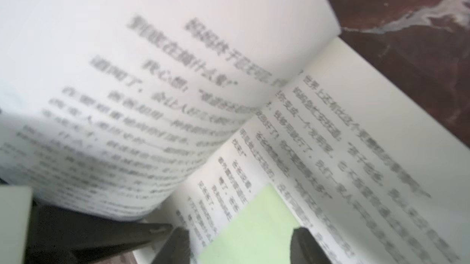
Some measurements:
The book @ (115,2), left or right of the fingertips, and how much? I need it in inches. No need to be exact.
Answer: Something like 1 in left.
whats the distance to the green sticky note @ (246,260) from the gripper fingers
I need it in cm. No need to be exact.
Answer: Roughly 6 cm.
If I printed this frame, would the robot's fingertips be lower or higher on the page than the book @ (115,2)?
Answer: In the frame, the robot's fingertips appear lower than the book @ (115,2).
